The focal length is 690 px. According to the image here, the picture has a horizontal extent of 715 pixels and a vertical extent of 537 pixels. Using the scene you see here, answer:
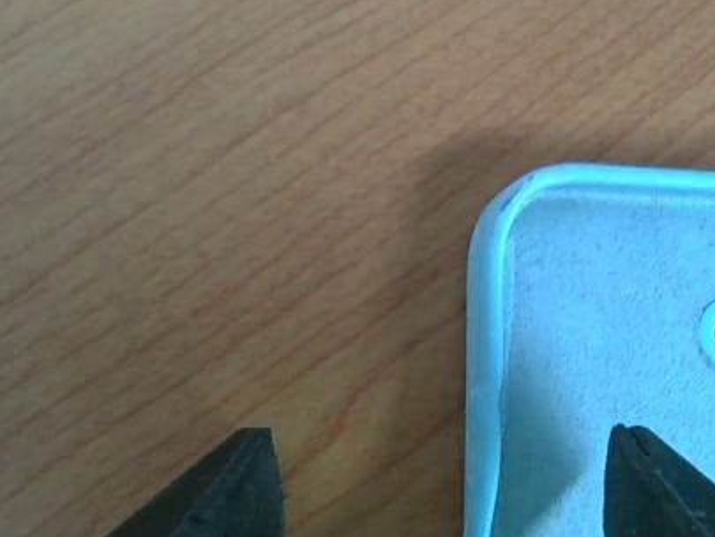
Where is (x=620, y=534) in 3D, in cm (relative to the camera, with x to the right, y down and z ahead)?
(3.5, 3.5, 9.0)

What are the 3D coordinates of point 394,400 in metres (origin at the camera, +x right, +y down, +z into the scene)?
(0.006, 0.019, 0.104)

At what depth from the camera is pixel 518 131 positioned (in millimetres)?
107

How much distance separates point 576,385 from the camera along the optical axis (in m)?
0.10

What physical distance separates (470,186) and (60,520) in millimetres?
74

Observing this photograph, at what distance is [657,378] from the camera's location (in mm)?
103

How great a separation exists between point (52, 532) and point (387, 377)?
49 mm

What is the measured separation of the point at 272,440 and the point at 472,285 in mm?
36

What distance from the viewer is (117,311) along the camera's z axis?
0.332ft

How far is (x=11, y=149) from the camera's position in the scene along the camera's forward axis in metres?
0.10

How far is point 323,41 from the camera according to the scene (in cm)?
10.5

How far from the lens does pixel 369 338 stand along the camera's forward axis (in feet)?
0.34

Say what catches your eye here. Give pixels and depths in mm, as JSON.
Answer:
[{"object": "blue phone case", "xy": [650, 375], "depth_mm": 103}]

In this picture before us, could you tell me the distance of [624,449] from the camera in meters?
0.09

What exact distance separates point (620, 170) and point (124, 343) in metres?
0.07
